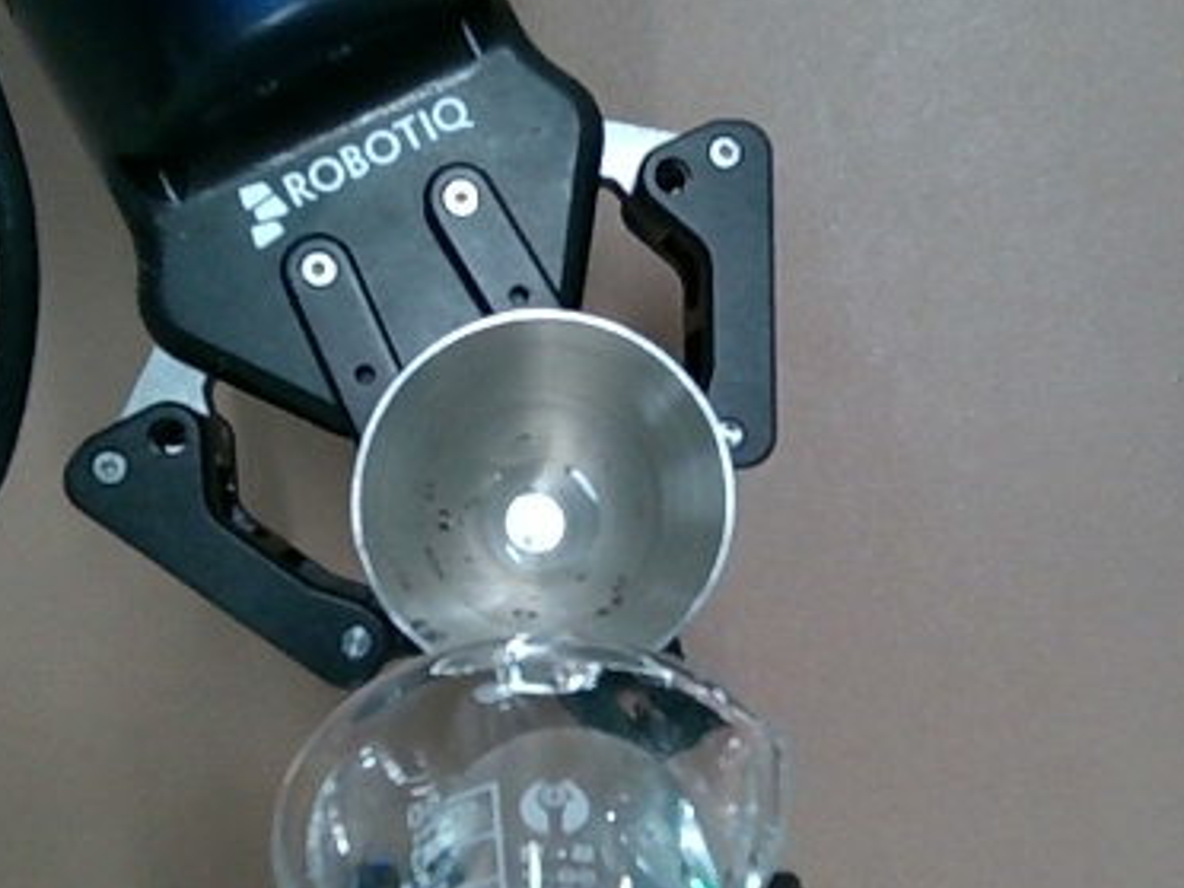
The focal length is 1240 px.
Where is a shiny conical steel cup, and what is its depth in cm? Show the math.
Location: (539, 475)
Endpoints: (354, 480), (733, 480)
Size in pixels = 733 - 354 = 379 px
Physical size ≈ 4.8 cm
Distance from the camera = focal length * physical size / size in pixels = 1240 * 4.8 / 379 = 15.7 cm
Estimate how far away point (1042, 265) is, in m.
0.287
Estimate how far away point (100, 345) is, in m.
0.302
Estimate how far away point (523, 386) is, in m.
0.160
